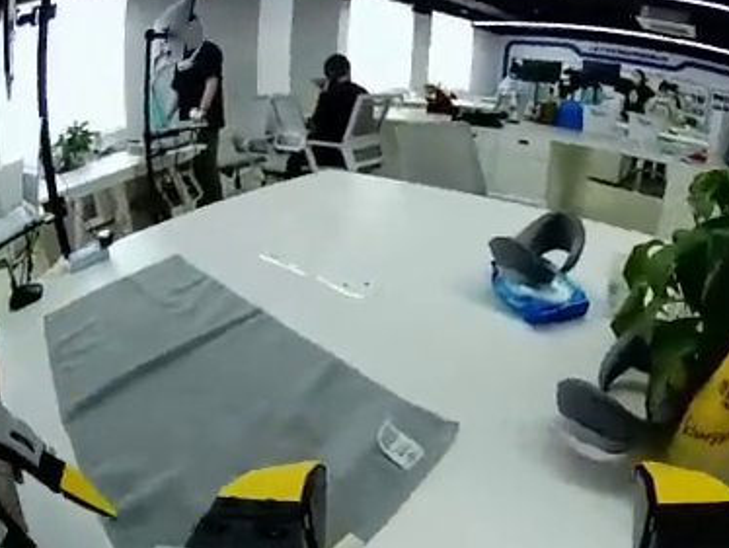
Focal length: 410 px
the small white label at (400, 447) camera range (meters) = 0.37
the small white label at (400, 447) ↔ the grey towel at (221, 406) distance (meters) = 0.21
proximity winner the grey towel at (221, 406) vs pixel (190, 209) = grey towel at (221, 406)
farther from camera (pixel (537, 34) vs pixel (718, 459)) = pixel (537, 34)
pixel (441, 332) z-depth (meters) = 0.54
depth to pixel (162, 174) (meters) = 2.37
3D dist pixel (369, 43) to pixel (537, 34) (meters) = 2.65
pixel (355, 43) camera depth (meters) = 5.25
